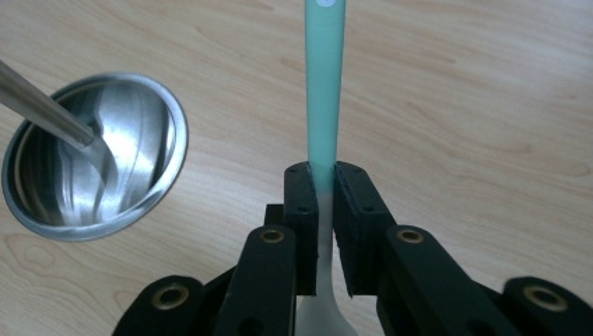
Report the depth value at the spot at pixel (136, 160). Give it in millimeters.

239 mm

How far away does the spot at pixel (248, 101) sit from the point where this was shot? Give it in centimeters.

25.9 cm

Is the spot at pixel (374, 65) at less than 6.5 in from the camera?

no

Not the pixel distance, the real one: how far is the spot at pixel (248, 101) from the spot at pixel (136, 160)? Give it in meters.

0.101 m

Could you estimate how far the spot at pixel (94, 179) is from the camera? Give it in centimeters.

23.4 cm

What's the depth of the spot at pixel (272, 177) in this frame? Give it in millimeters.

233 mm

